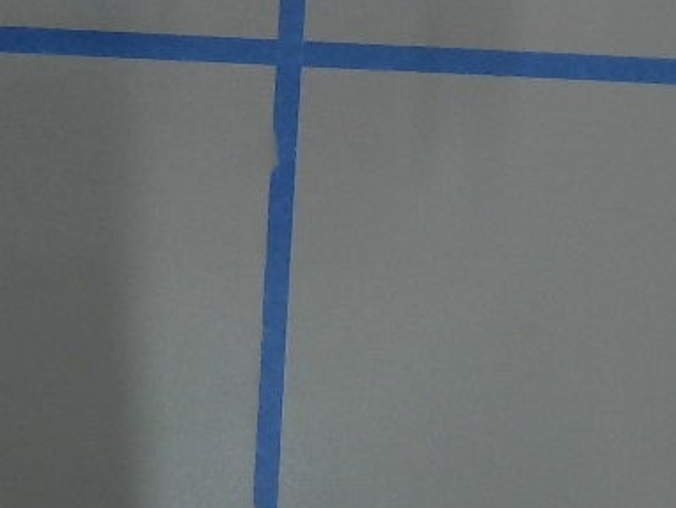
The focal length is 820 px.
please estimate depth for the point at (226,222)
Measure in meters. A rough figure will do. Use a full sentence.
The depth of the point at (226,222) is 0.32 m.

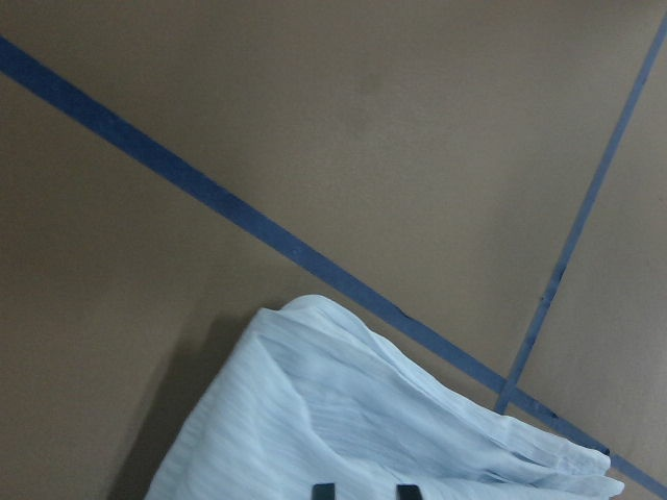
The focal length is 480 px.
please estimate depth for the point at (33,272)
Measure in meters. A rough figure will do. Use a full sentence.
The depth of the point at (33,272) is 0.17 m.

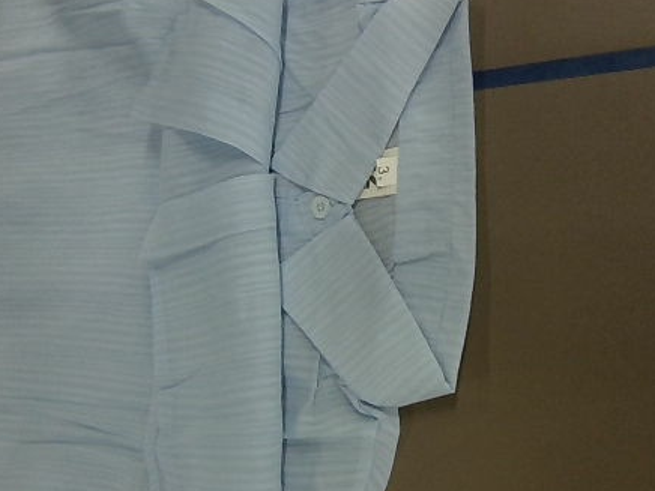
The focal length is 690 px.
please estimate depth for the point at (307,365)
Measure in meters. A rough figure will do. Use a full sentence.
The depth of the point at (307,365) is 0.36 m.

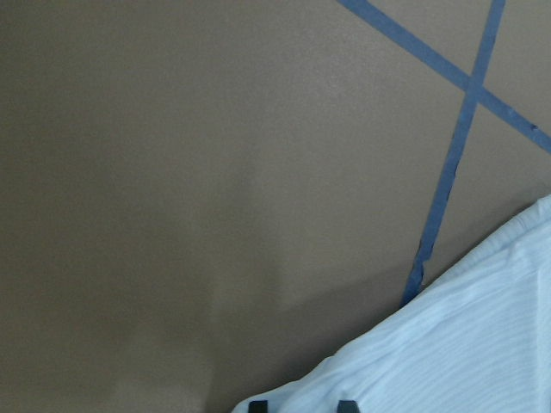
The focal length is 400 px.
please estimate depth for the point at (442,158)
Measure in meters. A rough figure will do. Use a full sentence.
The depth of the point at (442,158) is 0.21 m.

